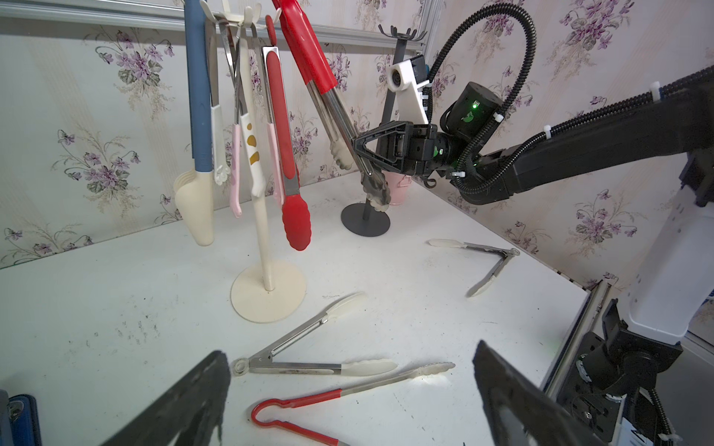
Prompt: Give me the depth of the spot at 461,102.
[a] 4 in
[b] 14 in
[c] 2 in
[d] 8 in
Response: b

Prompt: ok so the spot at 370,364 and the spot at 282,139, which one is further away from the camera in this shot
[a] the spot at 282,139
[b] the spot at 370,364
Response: b

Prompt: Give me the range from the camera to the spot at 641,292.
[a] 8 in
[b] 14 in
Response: b

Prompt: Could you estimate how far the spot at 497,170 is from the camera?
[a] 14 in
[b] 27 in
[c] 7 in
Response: a

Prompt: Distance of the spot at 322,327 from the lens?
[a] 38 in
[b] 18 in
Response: b

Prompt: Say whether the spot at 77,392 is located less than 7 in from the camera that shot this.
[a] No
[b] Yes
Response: a

